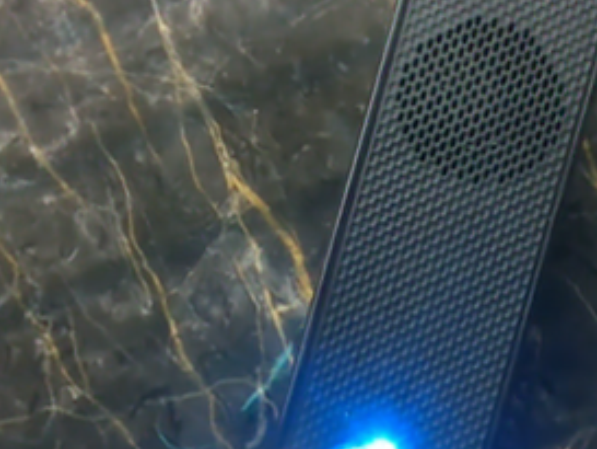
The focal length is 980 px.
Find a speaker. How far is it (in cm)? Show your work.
Position in the image: (510, 7)
Endpoints: (345, 197), (542, 253)
Apparent size = √((542 - 345)² + (253 - 197)²) = 205 px
True size ≈ 5.4 cm
Distance = focal length · true size / apparent size = 980 · 5.4 / 205 = 25.8 cm
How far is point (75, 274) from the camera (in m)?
0.32
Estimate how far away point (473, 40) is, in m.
0.26
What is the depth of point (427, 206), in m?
0.26
